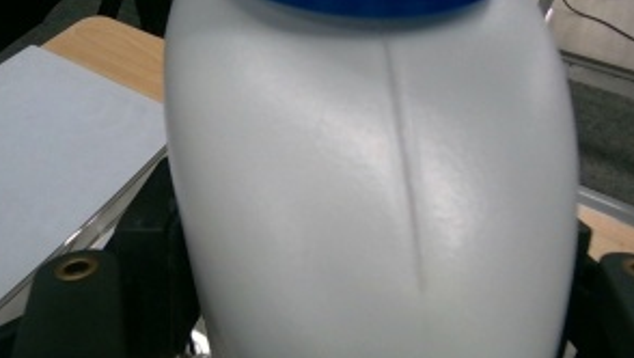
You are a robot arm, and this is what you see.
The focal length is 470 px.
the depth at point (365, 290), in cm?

Roughly 6.2 centimeters

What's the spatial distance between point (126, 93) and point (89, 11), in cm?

Roughly 127.8 centimeters

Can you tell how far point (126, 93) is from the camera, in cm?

Roughly 39.8 centimeters

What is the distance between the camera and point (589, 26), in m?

Roughly 1.587 meters

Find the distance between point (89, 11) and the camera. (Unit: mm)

Roughly 1442 millimeters

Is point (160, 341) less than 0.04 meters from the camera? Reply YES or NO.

NO

